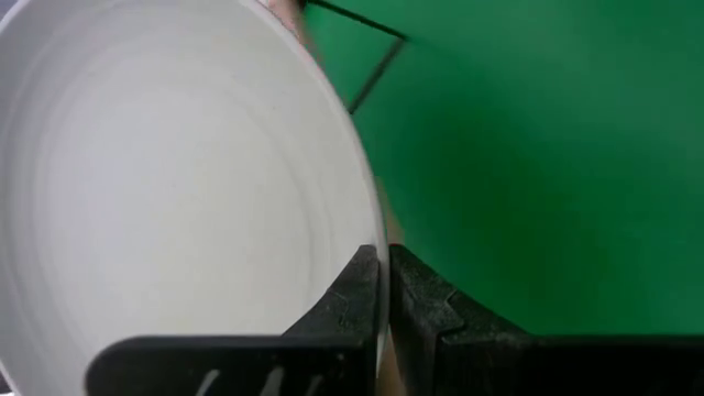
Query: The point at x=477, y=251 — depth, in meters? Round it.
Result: around 0.33 meters
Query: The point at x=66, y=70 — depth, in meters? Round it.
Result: around 0.15 meters
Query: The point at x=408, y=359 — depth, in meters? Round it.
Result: around 0.08 meters
